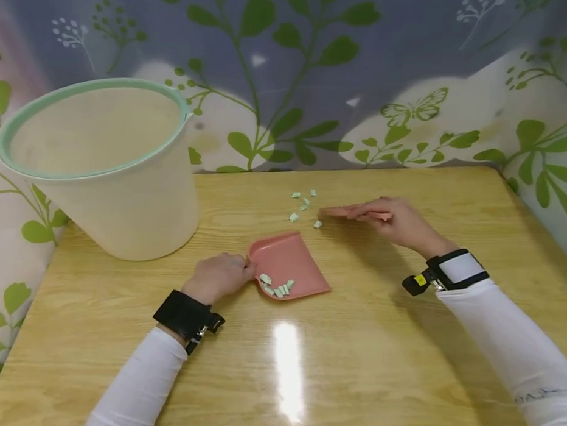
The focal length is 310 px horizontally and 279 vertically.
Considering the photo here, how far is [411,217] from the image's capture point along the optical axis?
0.481 meters

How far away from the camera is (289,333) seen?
0.504 meters

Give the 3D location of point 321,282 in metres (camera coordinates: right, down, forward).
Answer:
(0.067, 0.139, 0.567)

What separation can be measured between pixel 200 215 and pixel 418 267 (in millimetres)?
442

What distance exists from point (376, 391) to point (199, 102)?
1.974ft

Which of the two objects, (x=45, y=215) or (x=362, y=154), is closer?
(x=45, y=215)

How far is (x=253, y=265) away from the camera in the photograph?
1.776 ft

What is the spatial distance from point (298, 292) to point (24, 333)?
481 mm

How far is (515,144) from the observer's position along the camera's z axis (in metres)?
0.724

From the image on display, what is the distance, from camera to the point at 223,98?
0.557m

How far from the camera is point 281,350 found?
48.6 centimetres

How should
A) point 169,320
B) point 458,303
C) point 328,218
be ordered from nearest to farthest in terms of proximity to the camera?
point 169,320 < point 458,303 < point 328,218

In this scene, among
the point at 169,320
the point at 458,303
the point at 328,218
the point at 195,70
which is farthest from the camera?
the point at 328,218

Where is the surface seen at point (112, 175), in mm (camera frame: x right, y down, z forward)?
(-205, -50, 347)

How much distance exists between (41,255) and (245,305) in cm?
39.8

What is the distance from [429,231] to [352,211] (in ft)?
0.392

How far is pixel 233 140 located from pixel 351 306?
0.432 metres

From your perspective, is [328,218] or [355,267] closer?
[355,267]

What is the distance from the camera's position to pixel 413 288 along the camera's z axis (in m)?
0.500

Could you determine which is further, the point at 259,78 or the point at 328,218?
the point at 328,218

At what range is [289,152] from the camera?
27.57 inches

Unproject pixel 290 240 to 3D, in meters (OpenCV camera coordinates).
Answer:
(0.013, 0.061, 0.618)

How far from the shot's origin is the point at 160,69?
1.673ft
